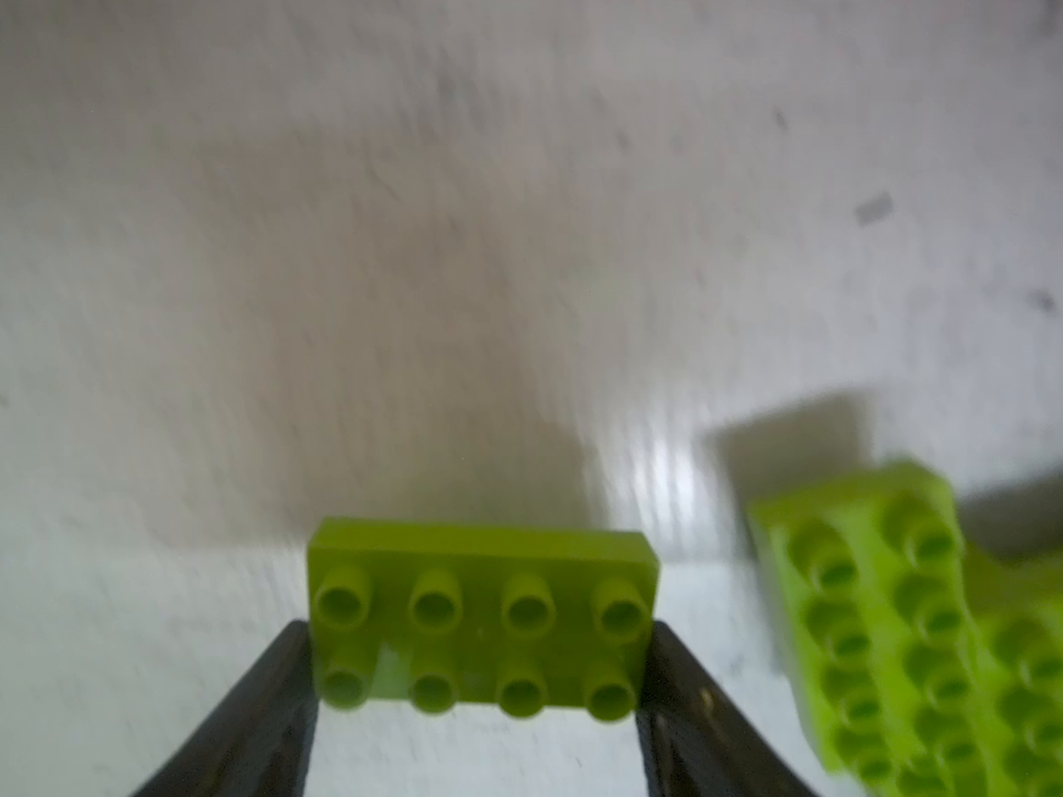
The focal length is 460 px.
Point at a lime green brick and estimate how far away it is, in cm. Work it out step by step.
Location: (449, 613)
Edges: (310, 612), (651, 628)
Apparent size = sqrt((651 - 310)^2 + (628 - 612)^2) = 341 px
Real size: about 6.0 cm
Depth = focal length * real size / apparent size = 460 * 6.0 / 341 = 8.1 cm
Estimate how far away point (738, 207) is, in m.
0.09
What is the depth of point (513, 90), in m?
0.08
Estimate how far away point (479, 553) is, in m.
0.08
